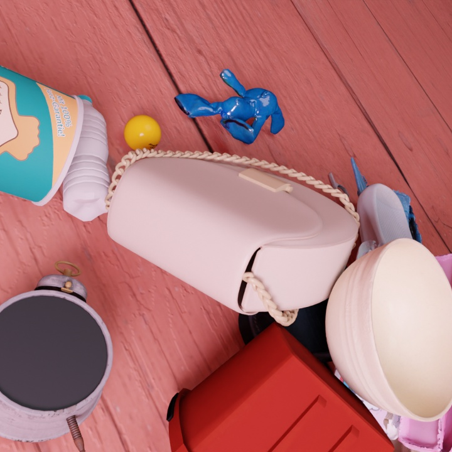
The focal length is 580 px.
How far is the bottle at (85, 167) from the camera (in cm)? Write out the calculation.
Endpoints: (90, 101), (77, 218)
Physical size ≈ 11.3 cm
Apparent size = √((90 - 77)² + (218 - 101)²) = 118 px
Depth = focal length · physical size / apparent size = 580 · 11.3 / 118 = 55.5 cm
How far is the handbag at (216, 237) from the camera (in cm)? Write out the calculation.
Endpoints: (115, 166), (341, 272)
Physical size ≈ 23.8 cm
Apparent size = √((341 - 115)² + (272 - 166)²) = 250 px
Depth = focal length · physical size / apparent size = 580 · 23.8 / 250 = 55.2 cm
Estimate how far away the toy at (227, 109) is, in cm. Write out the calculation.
Endpoints: (174, 98), (284, 123)
Physical size ≈ 15.0 cm
Apparent size = √((284 - 174)² + (123 - 98)²) = 113 px
Depth = focal length · physical size / apparent size = 580 · 15.0 / 113 = 77.0 cm
